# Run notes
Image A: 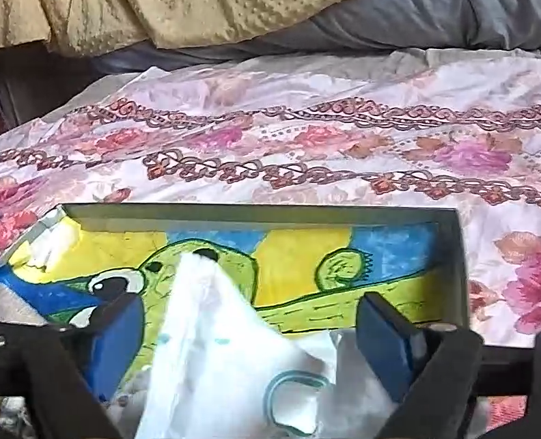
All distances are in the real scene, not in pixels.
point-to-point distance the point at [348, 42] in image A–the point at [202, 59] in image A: 30.3 cm
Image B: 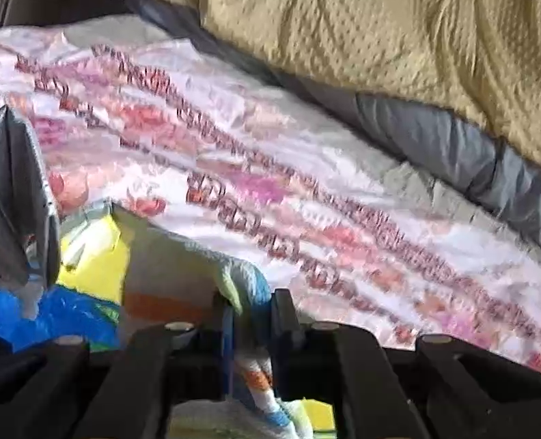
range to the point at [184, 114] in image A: 75.3 cm
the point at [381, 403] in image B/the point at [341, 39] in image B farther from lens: the point at [341, 39] in image B
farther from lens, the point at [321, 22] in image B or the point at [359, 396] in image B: the point at [321, 22] in image B
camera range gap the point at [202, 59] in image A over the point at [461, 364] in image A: 93.2 cm
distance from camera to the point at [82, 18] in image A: 110.8 cm
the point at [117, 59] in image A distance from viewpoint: 109.2 cm
